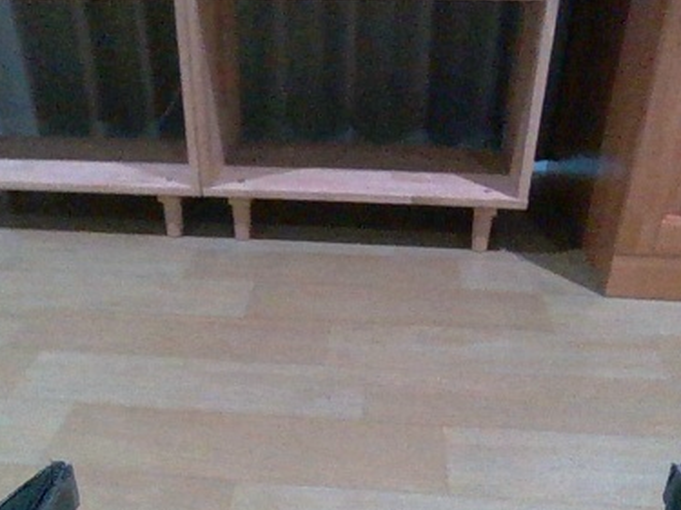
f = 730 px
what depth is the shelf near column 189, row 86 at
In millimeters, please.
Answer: 1287 millimeters.
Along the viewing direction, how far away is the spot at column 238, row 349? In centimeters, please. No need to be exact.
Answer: 106 centimeters.
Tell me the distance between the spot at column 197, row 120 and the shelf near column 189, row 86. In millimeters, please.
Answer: 62 millimeters.
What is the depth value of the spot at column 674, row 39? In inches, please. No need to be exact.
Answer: 42 inches.
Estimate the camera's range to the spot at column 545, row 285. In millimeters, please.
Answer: 1253 millimeters.
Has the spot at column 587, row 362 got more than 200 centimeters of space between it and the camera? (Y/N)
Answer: N.
